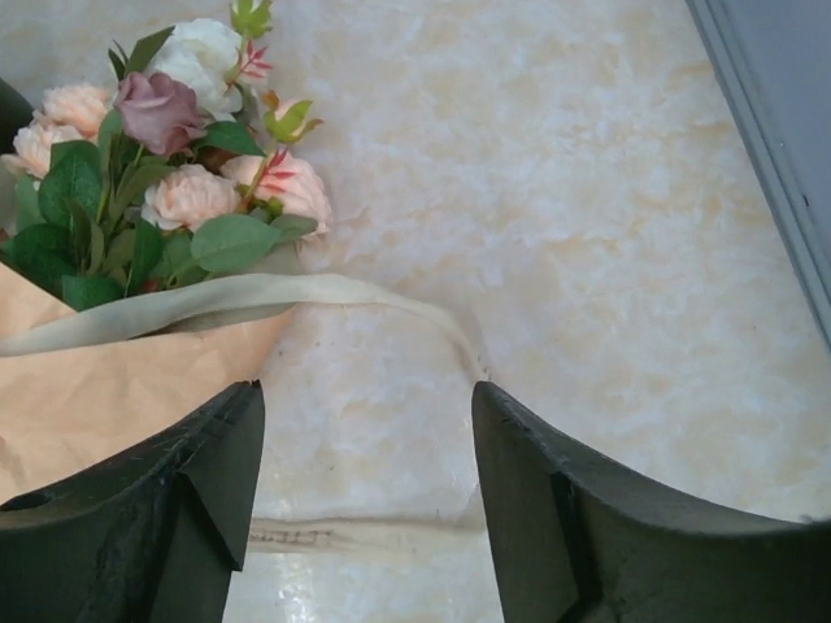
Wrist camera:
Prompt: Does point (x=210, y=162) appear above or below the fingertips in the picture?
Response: above

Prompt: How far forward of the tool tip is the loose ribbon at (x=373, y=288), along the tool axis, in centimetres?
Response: 18.0 centimetres

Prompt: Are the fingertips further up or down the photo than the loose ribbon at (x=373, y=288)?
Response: down

